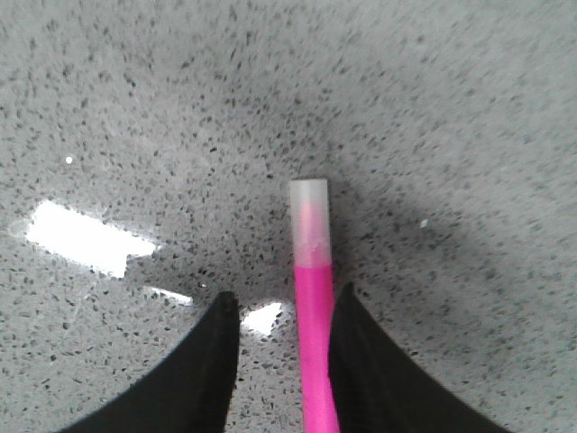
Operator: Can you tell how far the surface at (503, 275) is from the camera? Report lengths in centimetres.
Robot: 20 centimetres.
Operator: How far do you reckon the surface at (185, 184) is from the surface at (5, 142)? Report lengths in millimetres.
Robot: 69 millimetres.
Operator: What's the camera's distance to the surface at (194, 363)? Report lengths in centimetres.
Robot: 8 centimetres.
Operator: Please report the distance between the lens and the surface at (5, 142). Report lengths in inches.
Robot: 7 inches.
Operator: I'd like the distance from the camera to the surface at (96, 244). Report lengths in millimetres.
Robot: 177 millimetres.
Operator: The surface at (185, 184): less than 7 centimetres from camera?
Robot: No.
